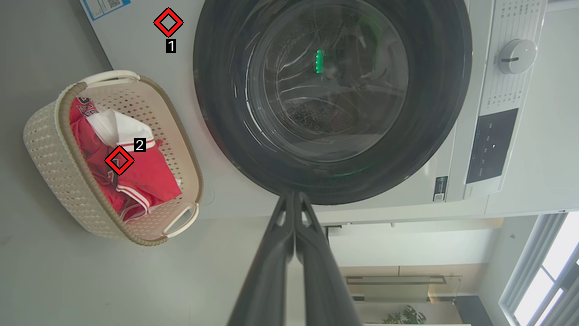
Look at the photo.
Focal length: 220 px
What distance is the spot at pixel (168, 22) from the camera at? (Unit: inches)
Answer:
roughly 15.8 in
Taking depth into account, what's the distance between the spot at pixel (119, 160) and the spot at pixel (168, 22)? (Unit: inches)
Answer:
roughly 10.7 in
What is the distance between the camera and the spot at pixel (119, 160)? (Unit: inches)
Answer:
roughly 14.2 in
